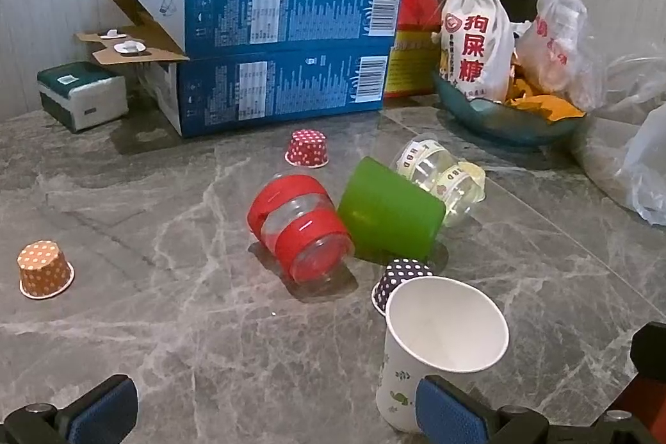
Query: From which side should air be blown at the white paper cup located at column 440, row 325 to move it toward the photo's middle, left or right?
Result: right
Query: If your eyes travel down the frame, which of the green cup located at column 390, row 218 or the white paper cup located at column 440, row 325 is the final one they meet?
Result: the white paper cup
